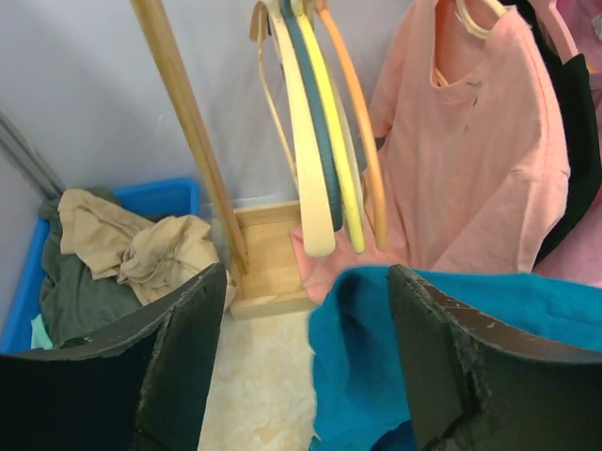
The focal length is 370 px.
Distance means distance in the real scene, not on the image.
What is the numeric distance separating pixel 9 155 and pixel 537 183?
814 mm

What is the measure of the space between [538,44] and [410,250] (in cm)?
35.1

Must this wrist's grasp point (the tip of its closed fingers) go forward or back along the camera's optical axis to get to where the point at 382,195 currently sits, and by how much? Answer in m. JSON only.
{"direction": "forward", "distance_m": 0.162}

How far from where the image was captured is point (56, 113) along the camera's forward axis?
64.5 centimetres

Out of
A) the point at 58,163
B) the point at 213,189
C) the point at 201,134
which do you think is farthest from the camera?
the point at 58,163

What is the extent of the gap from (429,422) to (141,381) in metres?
0.08

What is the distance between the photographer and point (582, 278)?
0.46 metres

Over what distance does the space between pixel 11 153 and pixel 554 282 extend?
0.83 metres

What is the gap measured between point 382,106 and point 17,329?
0.71 meters

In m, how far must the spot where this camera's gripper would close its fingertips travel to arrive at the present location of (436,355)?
0.07

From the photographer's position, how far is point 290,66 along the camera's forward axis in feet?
1.06

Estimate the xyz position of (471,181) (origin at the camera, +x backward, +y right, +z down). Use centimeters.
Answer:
(-41.1, 18.6, -5.0)

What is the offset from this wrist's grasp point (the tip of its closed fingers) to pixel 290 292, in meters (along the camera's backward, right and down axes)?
(-0.516, -0.029, 0.101)

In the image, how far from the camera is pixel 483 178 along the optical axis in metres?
0.38

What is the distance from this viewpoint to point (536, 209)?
0.996ft

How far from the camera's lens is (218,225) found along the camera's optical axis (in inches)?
27.06

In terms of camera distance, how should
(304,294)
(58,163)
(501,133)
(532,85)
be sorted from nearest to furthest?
(532,85)
(501,133)
(304,294)
(58,163)

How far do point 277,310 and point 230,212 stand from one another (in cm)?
20.4

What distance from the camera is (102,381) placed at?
61 mm

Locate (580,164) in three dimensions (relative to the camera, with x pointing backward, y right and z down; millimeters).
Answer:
(-333, 252, -56)

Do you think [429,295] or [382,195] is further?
[382,195]

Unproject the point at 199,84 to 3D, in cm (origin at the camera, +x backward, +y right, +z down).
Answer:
(-65.5, -19.0, -25.5)

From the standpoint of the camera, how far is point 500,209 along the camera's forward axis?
327mm

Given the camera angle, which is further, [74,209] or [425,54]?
[74,209]

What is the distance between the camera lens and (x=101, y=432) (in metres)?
0.07

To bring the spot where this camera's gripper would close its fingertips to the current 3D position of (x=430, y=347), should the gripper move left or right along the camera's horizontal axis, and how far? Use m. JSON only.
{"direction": "right", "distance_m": 0.033}

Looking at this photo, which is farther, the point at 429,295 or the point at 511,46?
the point at 511,46
